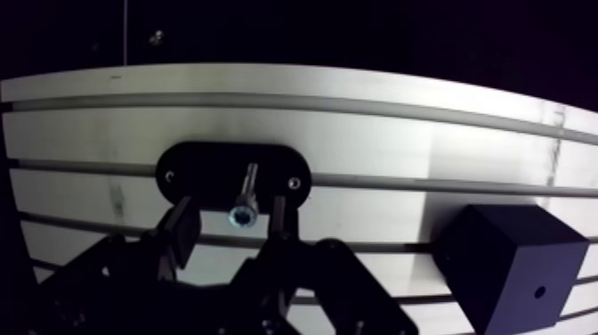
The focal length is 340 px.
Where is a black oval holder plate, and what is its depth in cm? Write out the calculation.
Position in the image: (202, 167)
Endpoints: (155, 174), (310, 180)
Size in the image = sqrt((310 - 155)^2 + (180 - 174)^2) = 155 px
Physical size: about 10.3 cm
Depth = focal length * physical size / size in the image = 340 * 10.3 / 155 = 22.6 cm
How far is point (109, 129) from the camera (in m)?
0.22
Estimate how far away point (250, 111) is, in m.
0.21
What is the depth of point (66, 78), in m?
0.21
